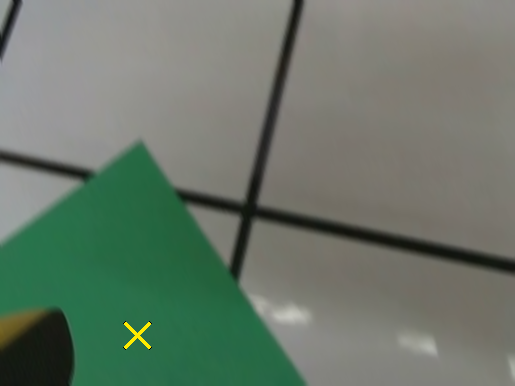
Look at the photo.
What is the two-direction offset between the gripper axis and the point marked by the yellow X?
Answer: 49 millimetres to the left, then 47 millimetres down.
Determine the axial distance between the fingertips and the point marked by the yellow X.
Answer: 43 millimetres.
